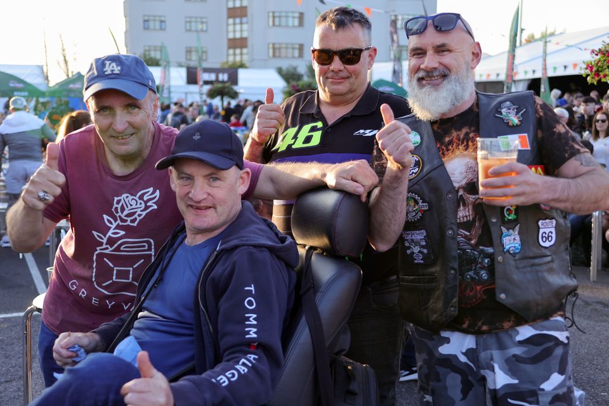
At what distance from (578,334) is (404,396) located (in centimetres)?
201

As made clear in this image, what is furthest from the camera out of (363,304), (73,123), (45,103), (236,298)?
(45,103)

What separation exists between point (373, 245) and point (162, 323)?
92 cm

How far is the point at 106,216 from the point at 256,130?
942 mm

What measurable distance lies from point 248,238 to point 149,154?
28.3 inches

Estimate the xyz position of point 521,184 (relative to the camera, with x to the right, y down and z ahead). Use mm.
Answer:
(761, -63, 2117)

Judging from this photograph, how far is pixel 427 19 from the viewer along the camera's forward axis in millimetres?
2516

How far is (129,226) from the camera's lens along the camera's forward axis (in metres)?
2.46

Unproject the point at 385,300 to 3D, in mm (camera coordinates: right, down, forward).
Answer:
(391, 471, 2924)

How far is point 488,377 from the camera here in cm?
234

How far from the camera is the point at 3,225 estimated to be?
30.8ft

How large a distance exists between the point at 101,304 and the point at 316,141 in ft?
4.05

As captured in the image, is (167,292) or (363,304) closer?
(167,292)

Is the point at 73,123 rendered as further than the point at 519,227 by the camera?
Yes

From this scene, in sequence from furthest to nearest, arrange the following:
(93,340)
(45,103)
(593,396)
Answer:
(45,103) → (593,396) → (93,340)

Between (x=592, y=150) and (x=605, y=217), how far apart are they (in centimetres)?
131

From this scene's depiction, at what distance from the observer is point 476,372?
2.38 m

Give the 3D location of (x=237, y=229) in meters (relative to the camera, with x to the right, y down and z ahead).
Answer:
(-0.24, 0.10, 2.18)

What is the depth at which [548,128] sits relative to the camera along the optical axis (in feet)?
7.58

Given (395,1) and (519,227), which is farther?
(395,1)

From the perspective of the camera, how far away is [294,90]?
21266 millimetres

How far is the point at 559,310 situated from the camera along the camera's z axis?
2332mm

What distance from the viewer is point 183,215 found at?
229cm
